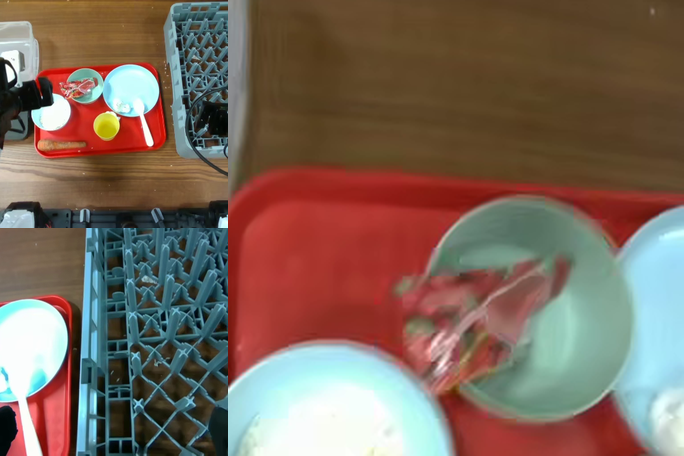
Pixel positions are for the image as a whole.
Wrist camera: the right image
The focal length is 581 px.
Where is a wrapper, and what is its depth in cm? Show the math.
Pixel: (483, 311)
Edge pixels: (482, 269), (496, 366)
Apparent size = √((496 − 482)² + (366 − 269)²) = 98 px
Actual size ≈ 5.1 cm
Depth = focal length × actual size / apparent size = 581 × 5.1 / 98 = 30.2 cm
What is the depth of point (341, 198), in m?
0.338
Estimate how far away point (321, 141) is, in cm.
34.7
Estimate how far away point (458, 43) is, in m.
0.382
